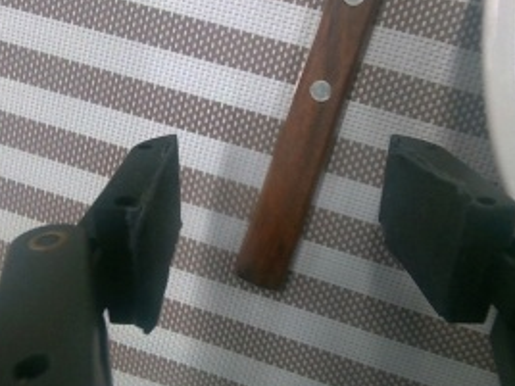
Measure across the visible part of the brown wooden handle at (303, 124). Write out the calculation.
True size ≈ 1.4 cm
Edges: (286, 119), (334, 135)
Size in pixels = sqrt((334 - 286)^2 + (135 - 119)^2) = 51 px
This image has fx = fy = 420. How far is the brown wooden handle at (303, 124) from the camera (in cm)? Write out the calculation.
Depth = focal length * true size / size in pixels = 420 * 1.4 / 51 = 11.5 cm
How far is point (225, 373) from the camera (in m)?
0.142
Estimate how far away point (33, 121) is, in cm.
13.9
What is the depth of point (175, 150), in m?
0.104
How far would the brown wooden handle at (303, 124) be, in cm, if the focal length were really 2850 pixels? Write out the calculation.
Depth = focal length * true size / size in pixels = 2850 * 1.4 / 51 = 78.2 cm
